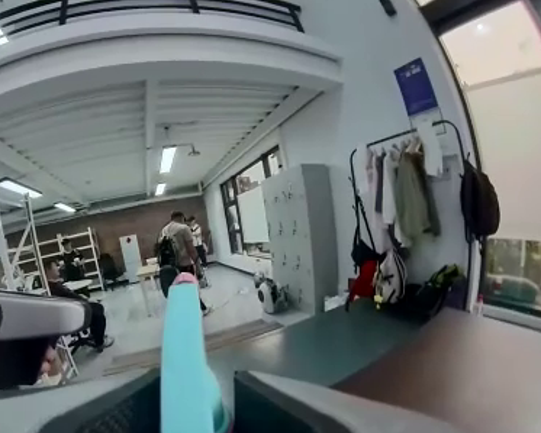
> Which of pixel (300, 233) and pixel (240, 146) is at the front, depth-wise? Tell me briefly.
In the comparison between pixel (300, 233) and pixel (240, 146), the closer to the camera is pixel (300, 233).
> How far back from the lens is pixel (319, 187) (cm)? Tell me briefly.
From the lens, pixel (319, 187) is about 264 centimetres away.
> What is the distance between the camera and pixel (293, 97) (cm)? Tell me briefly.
The depth of pixel (293, 97) is 288 centimetres.
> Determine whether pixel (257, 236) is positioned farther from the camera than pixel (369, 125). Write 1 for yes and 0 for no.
1
